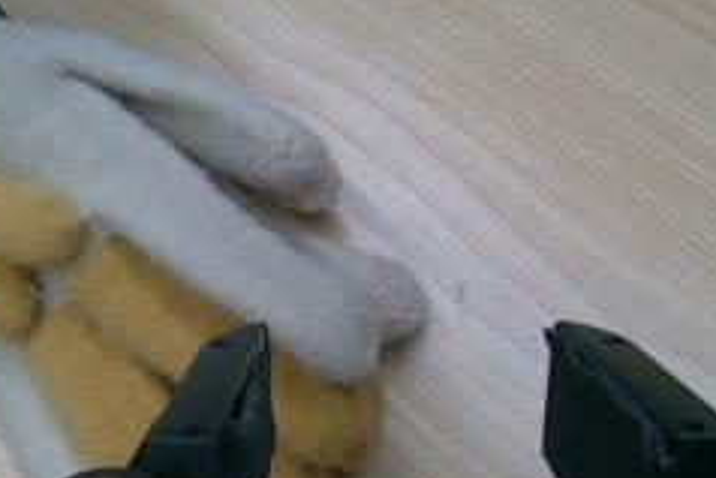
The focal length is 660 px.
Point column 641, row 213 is 0.000 metres above the table.
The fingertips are 0.042 metres off the table.
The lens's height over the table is 0.148 metres.
